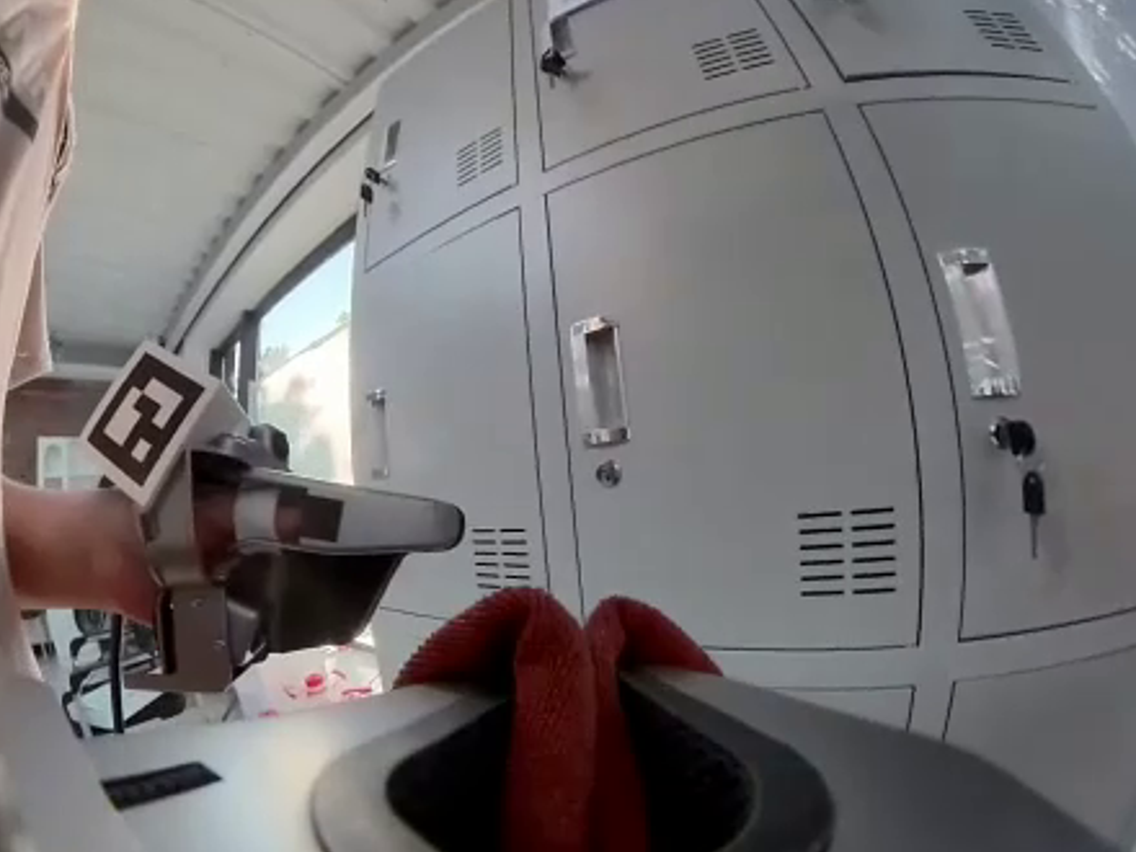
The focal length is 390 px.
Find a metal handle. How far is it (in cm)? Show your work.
Location: (597, 370)
Edges: (592, 319), (606, 445)
Size in pixels = √((606 - 592)² + (445 - 319)²) = 127 px
Real size ≈ 10.8 cm
Depth = focal length · real size / size in pixels = 390 · 10.8 / 127 = 33.2 cm
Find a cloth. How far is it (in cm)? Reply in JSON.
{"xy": [574, 811], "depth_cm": 6.6}
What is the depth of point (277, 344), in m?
2.200
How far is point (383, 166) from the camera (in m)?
0.462
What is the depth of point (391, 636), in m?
0.448
